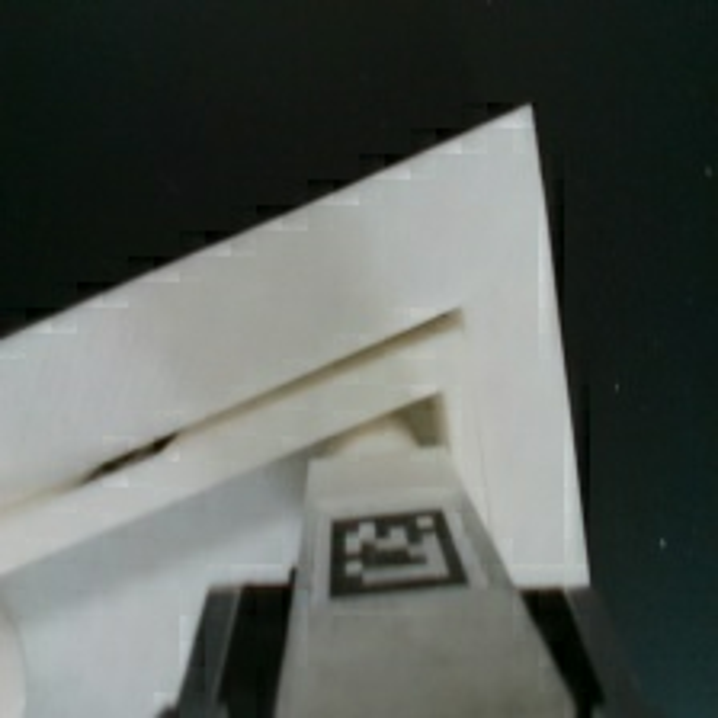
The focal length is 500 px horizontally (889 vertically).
**What is the direct line distance between the spot at (623, 552) and the spot at (671, 306), in cm?**
The Euclidean distance from the spot at (623, 552) to the spot at (671, 306) measures 4.2 cm.

**What is the direct line distance between the spot at (248, 408) and the spot at (636, 203), in cm?**
The Euclidean distance from the spot at (248, 408) to the spot at (636, 203) measures 10.9 cm.

**What is the direct line distance between the spot at (286, 347) and the spot at (427, 181), in cm?**
The Euclidean distance from the spot at (286, 347) to the spot at (427, 181) measures 3.7 cm.

**How far from the camera would you say the spot at (286, 347) is, in cm?**
The depth of the spot at (286, 347) is 11.1 cm.

**The spot at (623, 552) closer than 8.3 cm to the lens? True or false?**
False

**Along the viewing direction, how far away is the spot at (671, 306), in cm?**
The distance between the camera and the spot at (671, 306) comes out to 14.2 cm.

